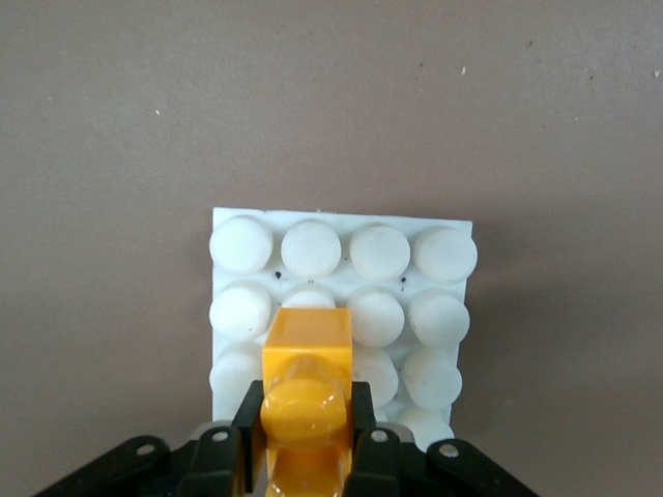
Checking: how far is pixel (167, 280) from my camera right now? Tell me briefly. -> Pixel (167, 280) sits about 201 mm away.
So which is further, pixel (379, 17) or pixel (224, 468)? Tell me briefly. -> Pixel (379, 17), I'd say.
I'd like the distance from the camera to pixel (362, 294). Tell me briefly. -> Maybe 188 mm.
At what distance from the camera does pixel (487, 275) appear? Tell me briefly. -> 209 mm from the camera.
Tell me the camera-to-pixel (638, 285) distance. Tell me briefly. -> Close to 215 mm.
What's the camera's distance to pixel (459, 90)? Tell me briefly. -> Estimated at 193 mm.
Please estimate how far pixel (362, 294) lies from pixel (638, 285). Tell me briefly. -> ~154 mm
